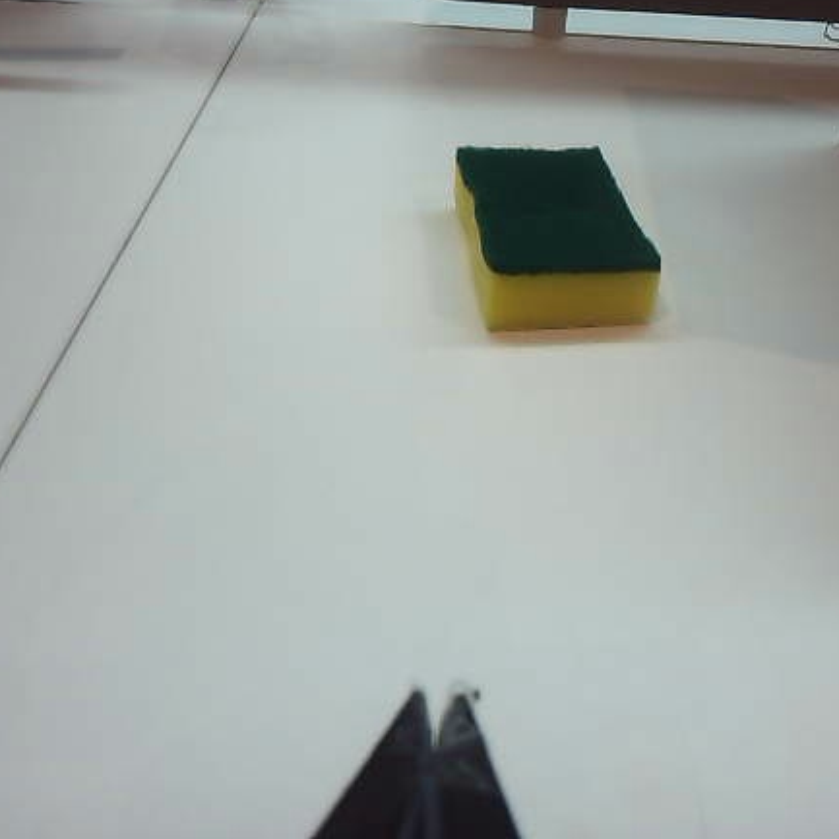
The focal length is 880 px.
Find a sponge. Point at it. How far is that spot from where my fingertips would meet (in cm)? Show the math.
Where the fingertips would meet: pixel (436, 729), depth ≈ 9.5 cm
Sponge: pixel (564, 258), depth ≈ 34.2 cm
Forward = object depth - fingertip depth = 34.2 - 9.5 = 24.7 cm
Right of the fingertips ≈ 2.6 cm
Down from the fingertips ≈ -8.4 cm
Total distance = sqrt(forward^2 + right^2 + down^2) = sqrt(24.7^2 + 2.6^2 + (-8.4)^2) = 26.2 cm
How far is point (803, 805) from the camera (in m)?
0.210
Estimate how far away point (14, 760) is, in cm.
20.4
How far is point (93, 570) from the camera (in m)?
0.246
